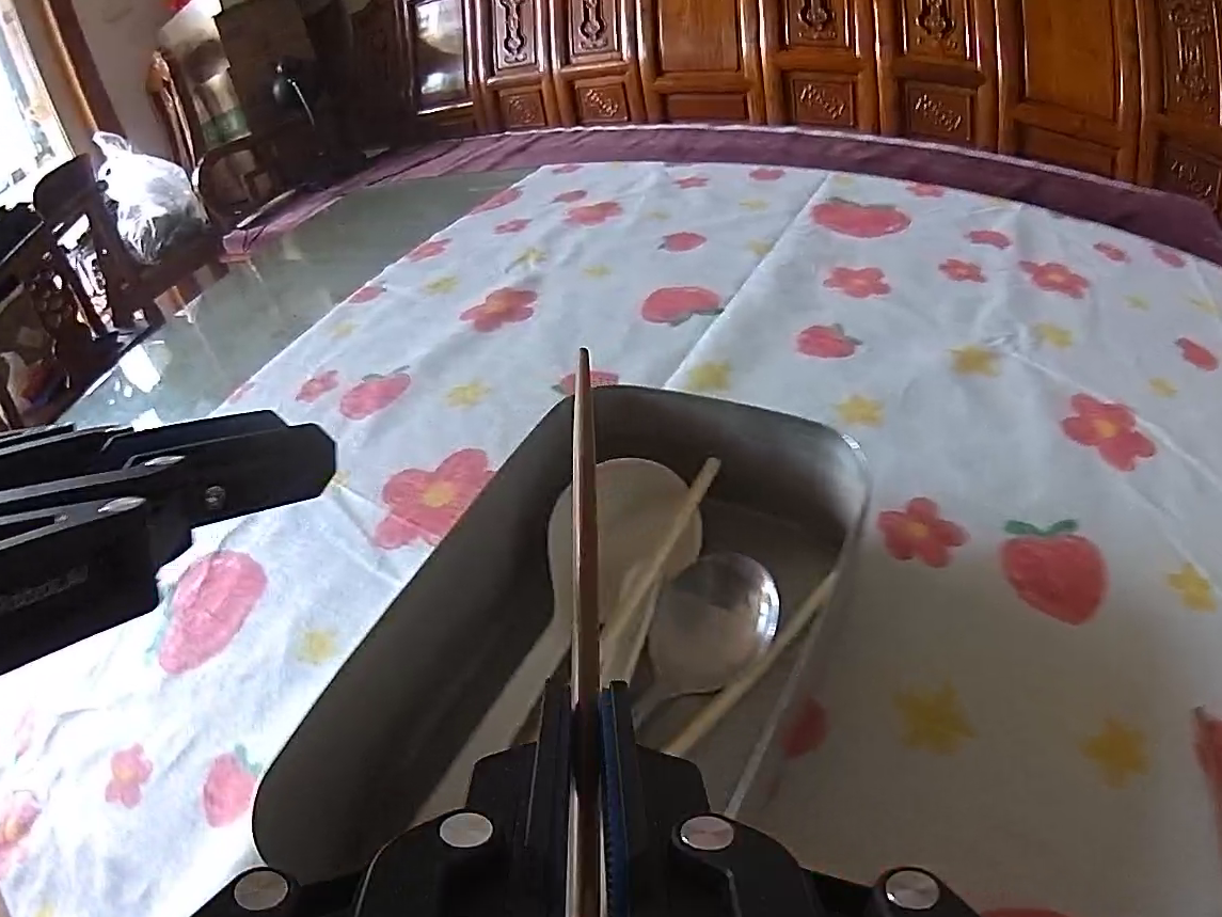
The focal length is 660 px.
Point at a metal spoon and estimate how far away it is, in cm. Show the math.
Location: (715, 618)
Edges: (659, 596), (729, 681)
Size in the image = sqrt((729 - 659)**2 + (681 - 596)**2) = 110 px
Actual size ~ 3.9 cm
Depth = focal length * actual size / size in the image = 660 * 3.9 / 110 = 23.4 cm
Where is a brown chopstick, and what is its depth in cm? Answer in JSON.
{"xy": [585, 651], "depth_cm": 13.1}
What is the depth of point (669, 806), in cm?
8.3
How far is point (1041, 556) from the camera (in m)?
0.217
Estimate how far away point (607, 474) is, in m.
0.245
